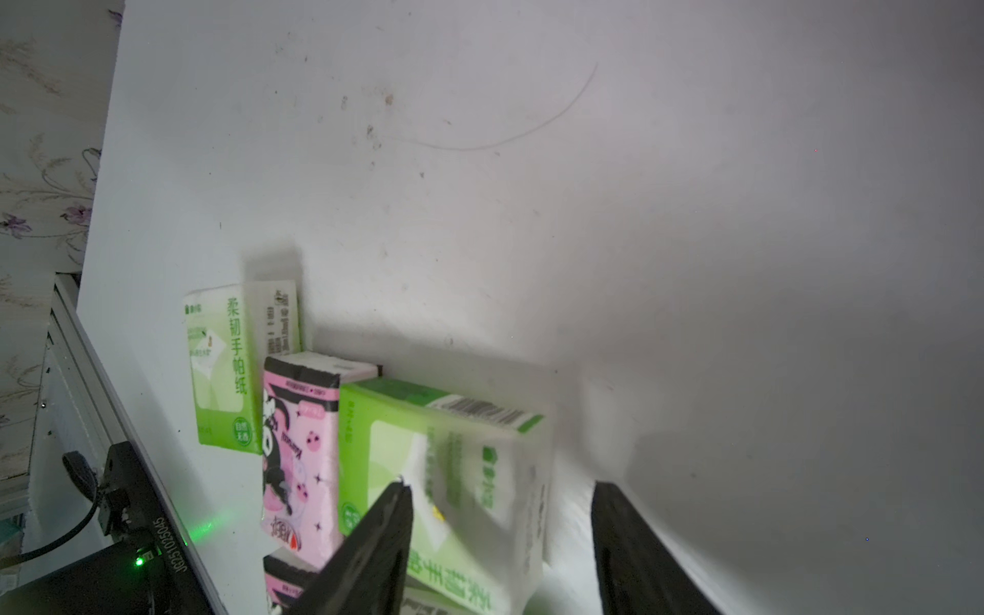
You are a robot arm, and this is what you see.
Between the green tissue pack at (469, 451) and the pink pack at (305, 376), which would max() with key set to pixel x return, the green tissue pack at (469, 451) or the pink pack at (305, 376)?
the green tissue pack
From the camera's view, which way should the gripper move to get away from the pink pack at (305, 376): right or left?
right
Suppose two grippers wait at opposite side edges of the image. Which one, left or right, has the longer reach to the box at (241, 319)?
right
